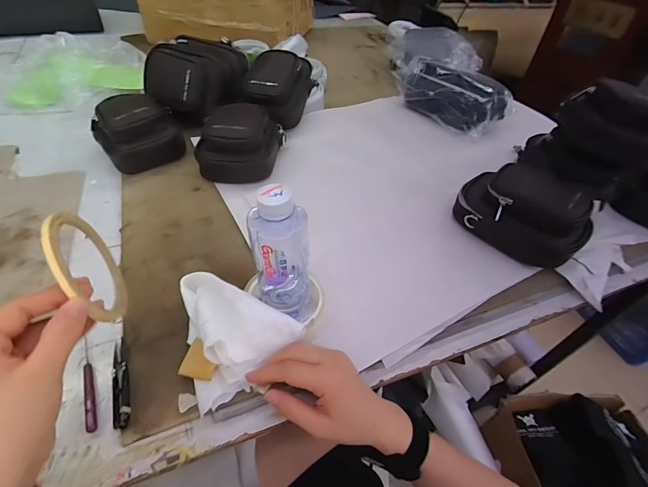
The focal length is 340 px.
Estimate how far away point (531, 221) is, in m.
0.471
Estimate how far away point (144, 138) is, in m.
0.569
